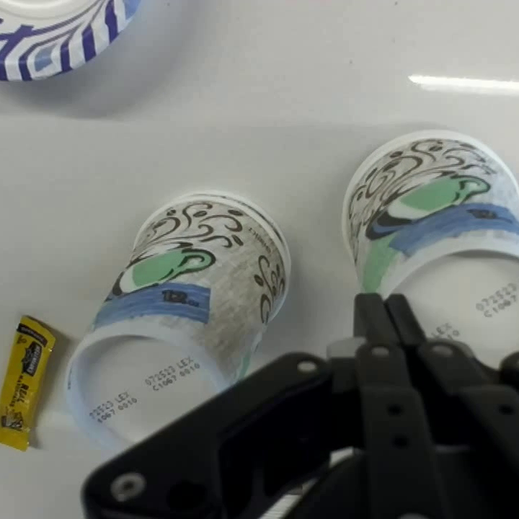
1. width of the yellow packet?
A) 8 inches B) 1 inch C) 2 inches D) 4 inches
B
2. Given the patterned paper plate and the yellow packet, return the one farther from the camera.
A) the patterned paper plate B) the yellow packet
B
